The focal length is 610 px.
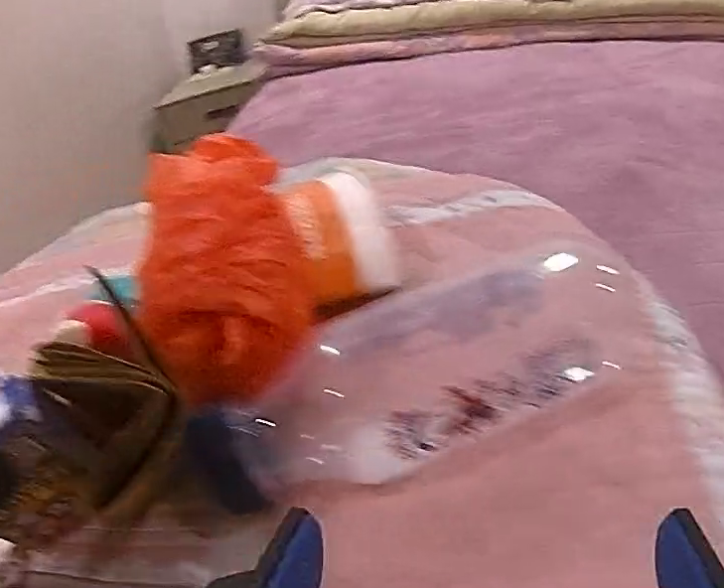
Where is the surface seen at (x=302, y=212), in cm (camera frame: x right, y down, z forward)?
(-2.9, -3.9, 29.2)

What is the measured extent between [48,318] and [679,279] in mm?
560

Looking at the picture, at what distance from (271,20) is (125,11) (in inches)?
22.90

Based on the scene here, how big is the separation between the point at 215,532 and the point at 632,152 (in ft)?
2.60

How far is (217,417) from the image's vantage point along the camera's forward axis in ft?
0.66

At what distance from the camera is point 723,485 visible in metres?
0.17

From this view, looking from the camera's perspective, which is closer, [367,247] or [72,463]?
[72,463]

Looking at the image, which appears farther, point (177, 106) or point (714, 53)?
point (177, 106)

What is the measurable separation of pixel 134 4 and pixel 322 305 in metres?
2.27

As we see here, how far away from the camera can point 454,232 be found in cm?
32.4

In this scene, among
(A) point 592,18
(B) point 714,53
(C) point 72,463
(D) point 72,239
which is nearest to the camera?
(C) point 72,463

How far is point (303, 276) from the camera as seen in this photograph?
0.24 metres

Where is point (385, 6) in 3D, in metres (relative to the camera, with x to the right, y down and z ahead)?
(0.029, -0.751, 1.481)

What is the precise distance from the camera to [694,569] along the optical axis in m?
0.08

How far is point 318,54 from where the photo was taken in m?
1.47

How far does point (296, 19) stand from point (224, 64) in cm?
88.1

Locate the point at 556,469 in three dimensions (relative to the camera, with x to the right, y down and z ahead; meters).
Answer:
(0.067, 0.061, 0.199)

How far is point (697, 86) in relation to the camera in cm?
101.7

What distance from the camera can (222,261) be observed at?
221 mm

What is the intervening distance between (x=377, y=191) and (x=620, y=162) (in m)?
0.55

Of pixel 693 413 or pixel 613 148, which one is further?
pixel 613 148

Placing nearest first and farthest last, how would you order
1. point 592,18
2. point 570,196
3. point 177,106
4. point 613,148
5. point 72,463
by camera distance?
point 72,463, point 570,196, point 613,148, point 592,18, point 177,106

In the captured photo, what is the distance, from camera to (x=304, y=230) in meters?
0.28
